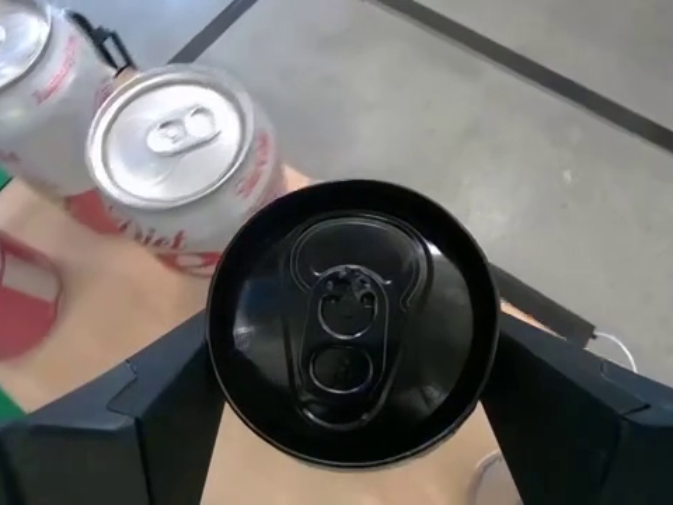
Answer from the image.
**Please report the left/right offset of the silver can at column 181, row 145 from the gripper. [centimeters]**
About 5 centimeters left, I think.

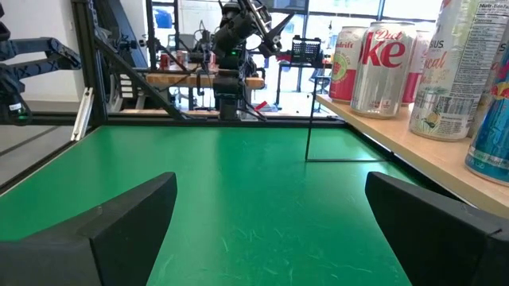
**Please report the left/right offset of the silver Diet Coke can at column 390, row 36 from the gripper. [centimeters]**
About 18 centimeters right, I think.

